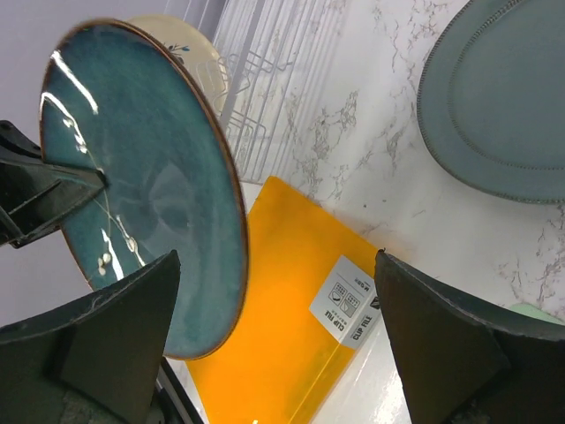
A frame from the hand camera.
Forward gap along the gripper's pointing direction between gripper tips and the grey-green plate at <124, 112>, in centimeters? No need to be exact. -> 10cm.
How far is the grey-green plate at <124, 112> laterally from where the fingertips are, in centimeters? No need to be exact. -> Left by 9cm.
